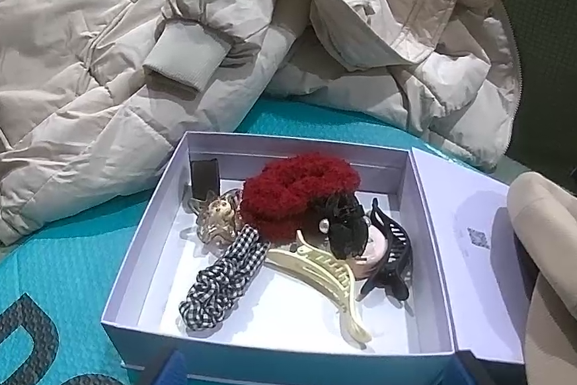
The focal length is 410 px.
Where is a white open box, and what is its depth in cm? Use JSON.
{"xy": [277, 371], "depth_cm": 25.1}
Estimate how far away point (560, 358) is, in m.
0.23
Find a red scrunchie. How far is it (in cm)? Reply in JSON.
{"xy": [300, 189], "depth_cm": 35.4}
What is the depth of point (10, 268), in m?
0.31
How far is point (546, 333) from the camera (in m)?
0.24
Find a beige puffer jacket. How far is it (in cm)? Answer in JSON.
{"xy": [158, 30], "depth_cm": 37.6}
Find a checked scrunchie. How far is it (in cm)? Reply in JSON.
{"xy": [224, 278], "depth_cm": 28.9}
